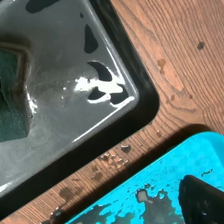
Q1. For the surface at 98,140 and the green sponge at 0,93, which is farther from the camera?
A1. the surface at 98,140

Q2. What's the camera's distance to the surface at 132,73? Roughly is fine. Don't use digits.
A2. two hundred thirty-one millimetres

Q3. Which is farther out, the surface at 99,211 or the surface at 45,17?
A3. the surface at 99,211

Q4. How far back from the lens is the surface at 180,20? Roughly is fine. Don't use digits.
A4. two hundred forty-four millimetres

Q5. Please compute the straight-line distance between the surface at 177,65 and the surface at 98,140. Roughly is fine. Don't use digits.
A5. one hundred thirty-three millimetres

